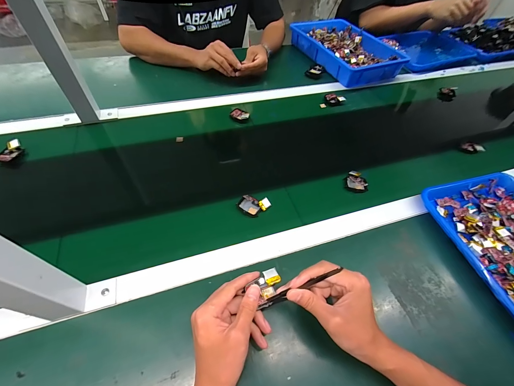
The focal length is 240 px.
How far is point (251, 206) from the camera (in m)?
0.44
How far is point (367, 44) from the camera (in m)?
0.81
